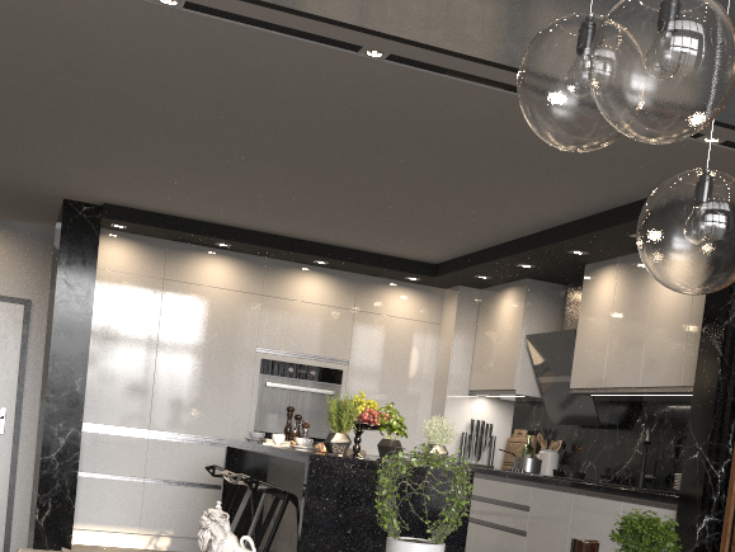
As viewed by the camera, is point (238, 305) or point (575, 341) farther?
point (238, 305)

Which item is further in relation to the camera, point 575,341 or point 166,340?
point 166,340

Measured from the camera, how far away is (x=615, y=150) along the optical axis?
5117 millimetres

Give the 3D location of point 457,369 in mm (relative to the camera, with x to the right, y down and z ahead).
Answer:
(709, 726, 8856)

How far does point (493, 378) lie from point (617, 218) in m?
2.59

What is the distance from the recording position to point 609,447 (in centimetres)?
741

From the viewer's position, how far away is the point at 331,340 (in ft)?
29.2

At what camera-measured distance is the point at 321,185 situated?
661 centimetres

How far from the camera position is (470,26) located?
13.9 ft

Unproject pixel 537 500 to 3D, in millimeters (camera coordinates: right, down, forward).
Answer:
(1086, 1408, 6980)

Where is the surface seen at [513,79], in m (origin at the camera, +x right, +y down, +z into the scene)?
(0.55, -0.72, 4.41)

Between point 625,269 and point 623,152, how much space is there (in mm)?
1819

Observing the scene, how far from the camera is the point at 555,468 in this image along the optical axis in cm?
796

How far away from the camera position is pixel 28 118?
237 inches

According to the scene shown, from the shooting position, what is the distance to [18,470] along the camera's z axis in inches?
358

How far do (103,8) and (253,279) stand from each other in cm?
453

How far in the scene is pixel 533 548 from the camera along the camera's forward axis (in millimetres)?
6904

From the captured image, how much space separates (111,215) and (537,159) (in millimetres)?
3643

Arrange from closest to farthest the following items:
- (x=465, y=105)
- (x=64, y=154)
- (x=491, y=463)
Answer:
1. (x=465, y=105)
2. (x=64, y=154)
3. (x=491, y=463)

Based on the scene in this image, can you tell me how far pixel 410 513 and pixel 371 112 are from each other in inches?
77.7

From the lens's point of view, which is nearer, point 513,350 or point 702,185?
point 702,185

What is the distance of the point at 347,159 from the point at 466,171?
0.61 m

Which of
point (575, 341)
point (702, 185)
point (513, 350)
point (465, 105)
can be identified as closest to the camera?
point (702, 185)
